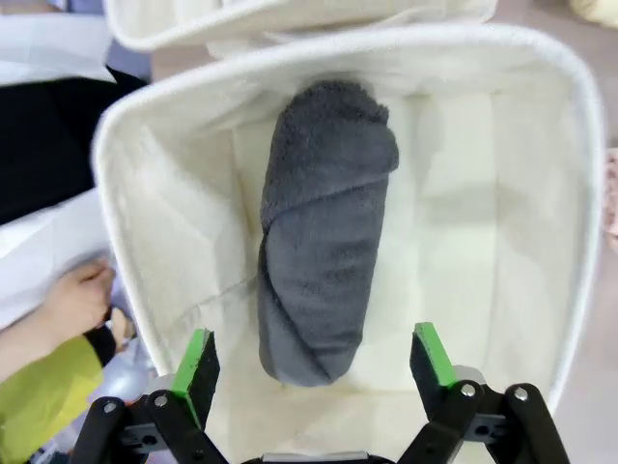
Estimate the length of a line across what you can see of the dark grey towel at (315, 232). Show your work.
Real span ≈ 7.2 cm
Opposite edges: (262, 223), (378, 243)
Span in pixels = √((378 − 262)² + (243 − 223)²) = 118 px
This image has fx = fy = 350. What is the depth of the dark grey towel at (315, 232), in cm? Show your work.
Depth = focal length × real span / span in pixels = 350 × 7.2 / 118 = 21.4 cm
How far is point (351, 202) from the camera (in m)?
0.188
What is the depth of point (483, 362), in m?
0.270
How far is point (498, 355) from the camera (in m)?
0.239
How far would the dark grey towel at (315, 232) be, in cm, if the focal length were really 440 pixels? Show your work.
Depth = focal length × real span / span in pixels = 440 × 7.2 / 118 = 26.8 cm
